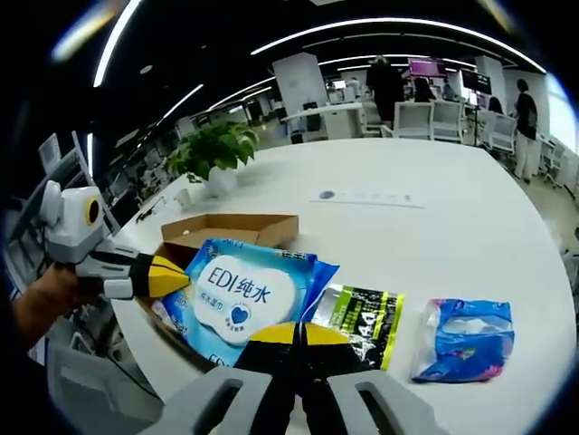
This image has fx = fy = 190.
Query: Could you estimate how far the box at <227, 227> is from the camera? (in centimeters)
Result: 47.4 centimeters.
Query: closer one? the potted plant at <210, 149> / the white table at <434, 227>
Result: The white table.
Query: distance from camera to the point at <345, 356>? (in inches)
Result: 2.6 inches.
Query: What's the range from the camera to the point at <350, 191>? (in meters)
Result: 0.488 meters.
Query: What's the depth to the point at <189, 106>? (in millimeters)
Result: 4510 millimeters.
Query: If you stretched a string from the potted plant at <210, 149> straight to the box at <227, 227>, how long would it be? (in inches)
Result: 12.7 inches.
